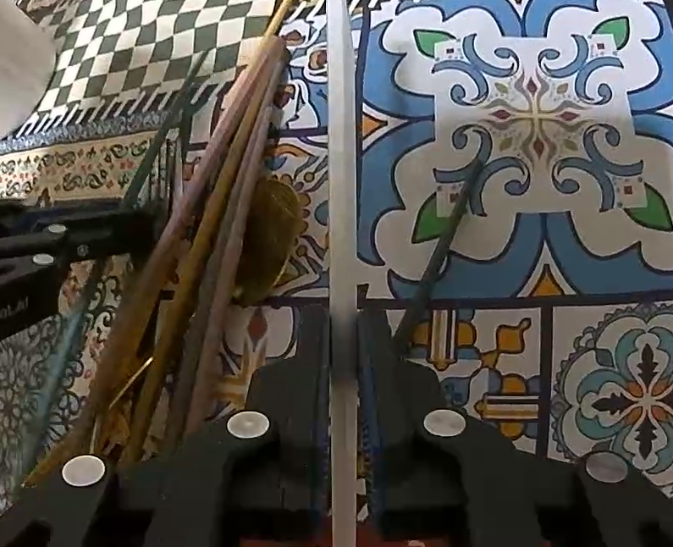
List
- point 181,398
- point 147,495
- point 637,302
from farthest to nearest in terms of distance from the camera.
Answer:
point 181,398, point 637,302, point 147,495

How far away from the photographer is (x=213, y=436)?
80 millimetres

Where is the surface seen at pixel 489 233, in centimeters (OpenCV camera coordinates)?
(5.2, -1.3, 17.1)

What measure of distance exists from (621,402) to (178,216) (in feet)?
0.597

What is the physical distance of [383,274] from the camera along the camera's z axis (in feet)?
0.594

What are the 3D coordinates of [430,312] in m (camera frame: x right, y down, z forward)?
(0.031, 0.013, 0.172)

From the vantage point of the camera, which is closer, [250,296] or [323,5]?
[250,296]

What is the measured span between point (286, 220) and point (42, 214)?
0.322ft

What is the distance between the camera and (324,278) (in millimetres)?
188

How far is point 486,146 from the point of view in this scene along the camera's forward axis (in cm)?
17.7

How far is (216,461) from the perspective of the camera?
2.92 inches

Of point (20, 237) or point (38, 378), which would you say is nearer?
point (20, 237)

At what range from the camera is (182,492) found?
0.068 meters

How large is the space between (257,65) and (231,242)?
83mm

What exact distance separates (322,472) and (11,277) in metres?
0.110

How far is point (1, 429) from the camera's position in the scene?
227mm

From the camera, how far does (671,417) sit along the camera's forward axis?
136 mm

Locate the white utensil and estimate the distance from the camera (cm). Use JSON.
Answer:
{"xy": [344, 160], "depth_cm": 13.1}
